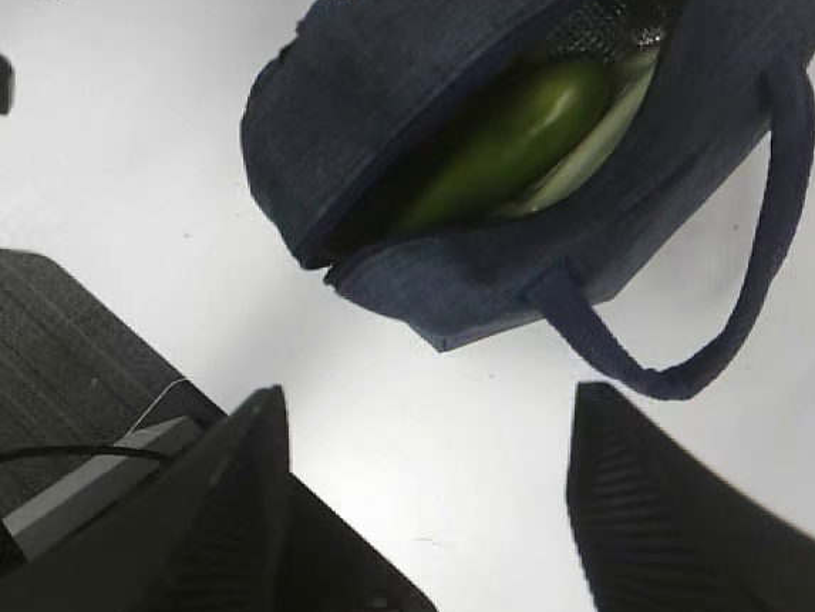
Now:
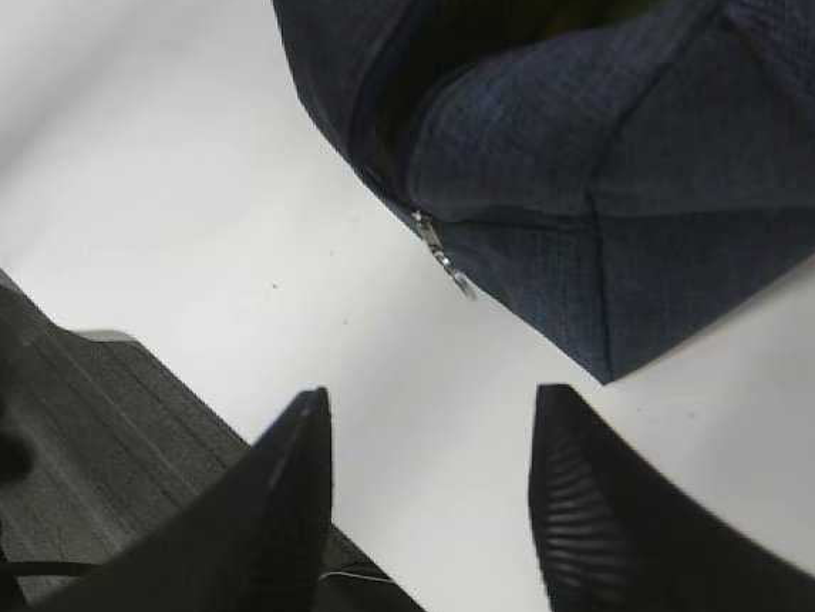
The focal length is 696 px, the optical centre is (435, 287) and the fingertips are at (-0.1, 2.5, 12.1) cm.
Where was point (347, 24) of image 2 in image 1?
[304, 191]
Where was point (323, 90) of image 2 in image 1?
[279, 220]
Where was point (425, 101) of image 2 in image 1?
[357, 258]
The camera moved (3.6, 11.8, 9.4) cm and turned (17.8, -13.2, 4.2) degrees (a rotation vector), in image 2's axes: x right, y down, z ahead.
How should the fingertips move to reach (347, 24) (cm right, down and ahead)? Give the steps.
Match in image 1: (304, 191)
Lens distortion: small
Corrected for the turn = (304, 191) rotated by (-17.8, 13.2, -4.2) degrees = (468, 414)
Disparity in y = 414 − 24 = 390 px
Pixels from centre = 414 − 287 = 127 px
Depth = (focal length × move down − pixels from centre × move ahead) ÷ disparity = (696 × 11.8 − 127 × 9.4) ÷ 390 = (8212.8 − 1193.8) ÷ 390 = 7019 ÷ 390 = 18.0 cm
Right of the camera = (x − centre x) × depth ÷ focal length = (347 − 435) × 18.0 ÷ 696 = -2.3 cm
Down from the camera = (y − centre y) × depth ÷ focal length = (24 − 287) × 18.0 ÷ 696 = -6.8 cm
Offset = (right, down, depth) − fingertips = (-2.3, -6.8, 18.0) − (-0.1, 2.5, 12.1) = (-2.2, -9.3, 5.9) cm
If I closed now, would that point be between the fingertips? no
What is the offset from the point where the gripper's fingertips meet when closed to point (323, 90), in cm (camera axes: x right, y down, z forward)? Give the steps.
Match in image 1: (279, 220)
Lens distortion: small
Corrected for the turn = (279, 220) rotated by (-17.8, 13.2, -4.2) degrees = (445, 444)
Disparity in y = 444 − 90 = 354 px
Pixels from centre = 444 − 287 = 157 px
Depth = (focal length × move down − pixels from centre × move ahead) ÷ disparity = (696 × 11.8 − 157 × 9.4) ÷ 354 = (8212.8 − 1475.8) ÷ 354 = 6737 ÷ 354 = 19.0 cm
Right of the camera = (x − centre x) × depth ÷ focal length = (323 − 435) × 19.0 ÷ 696 = -3.1 cm
Down from the camera = (y − centre y) × depth ÷ focal length = (90 − 287) × 19.0 ÷ 696 = -5.4 cm
Offset = (right, down, depth) − fingertips = (-3.1, -5.4, 19.0) − (-0.1, 2.5, 12.1) = (-3.0, -7.9, 6.9) cm
If I closed now, would that point be between the fingertips? no
